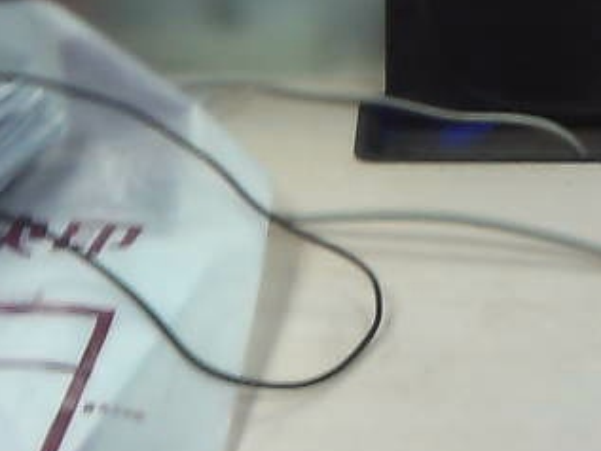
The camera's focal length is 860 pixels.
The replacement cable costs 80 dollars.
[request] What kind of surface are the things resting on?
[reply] They are resting on a pale, cream-coloured flat surface that looks like a tabletop.
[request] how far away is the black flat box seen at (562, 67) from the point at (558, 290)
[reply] 24.8 centimeters.
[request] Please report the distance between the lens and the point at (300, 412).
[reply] 33.8 centimeters.
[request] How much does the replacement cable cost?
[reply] The replacement cable costs 80 dollars.
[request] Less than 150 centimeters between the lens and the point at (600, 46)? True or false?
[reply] True.
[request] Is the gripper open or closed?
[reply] The gripper can't be seen in this photo, so there is no way to tell.
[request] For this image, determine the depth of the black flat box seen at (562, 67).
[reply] 59.4 centimeters.
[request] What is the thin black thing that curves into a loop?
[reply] It is a thin black cable or cord.
